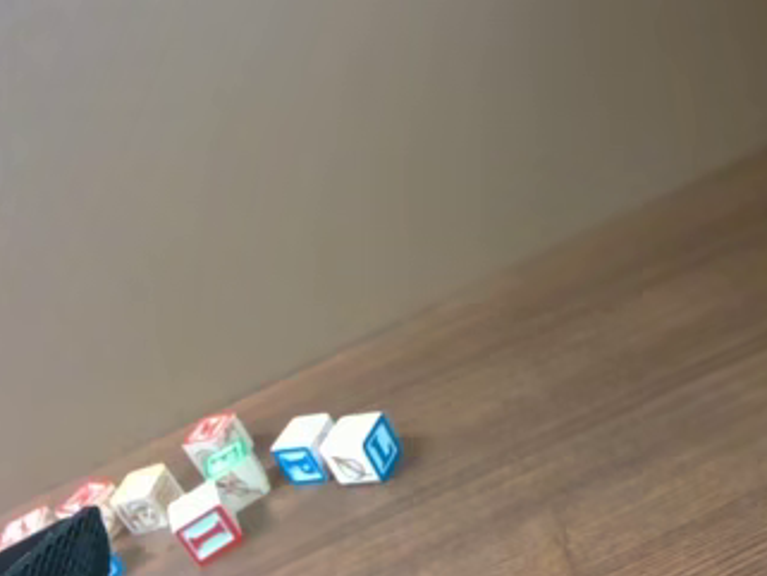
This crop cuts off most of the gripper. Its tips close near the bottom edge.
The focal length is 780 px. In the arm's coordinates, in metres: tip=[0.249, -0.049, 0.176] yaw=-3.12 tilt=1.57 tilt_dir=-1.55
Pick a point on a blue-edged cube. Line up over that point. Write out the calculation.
Blue-edged cube: pixel (295, 450)
Where the gripper would land: below the image
Gap right in the image: about -0.191 m
Gap up in the image: about 0.312 m
Image right, in the arm's axes = (cos(yaw), sin(yaw)) = (cos(-3.12), sin(-3.12)) = (-1.000, -0.022)
Image up, in the arm's axes = (-sin(yaw), cos(yaw)) = (0.022, -1.000)
Move = gap right * image right + gap up * image up = -0.191 * (-1.000, -0.022) + 0.312 * (0.022, -1.000) = (0.198, -0.308) m
New position = tip + move = (0.249, -0.049) + (0.198, -0.308) = (0.447, -0.357) m
Distance to move = sqrt(0.198^2 + (-0.308)^2) = 0.366 m
Lined up already (within 0.02 m)? 0.366 >= 0.02, so no
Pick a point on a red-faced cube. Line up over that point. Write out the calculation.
Red-faced cube: pixel (206, 527)
Where the gripper would land: below the image
Gap right in the image: about -0.241 m
Gap up in the image: about 0.271 m
Image right, in the arm's axes = (cos(yaw), sin(yaw)) = (cos(-3.12), sin(-3.12)) = (-1.000, -0.022)
Image up, in the arm's axes = (-sin(yaw), cos(yaw)) = (0.022, -1.000)
Move = gap right * image right + gap up * image up = -0.241 * (-1.000, -0.022) + 0.271 * (0.022, -1.000) = (0.247, -0.266) m
New position = tip + move = (0.249, -0.049) + (0.247, -0.266) = (0.496, -0.315) m
Distance to move = sqrt(0.247^2 + (-0.266)^2) = 0.363 m
Lined up already (within 0.02 m)? 0.363 >= 0.02, so no
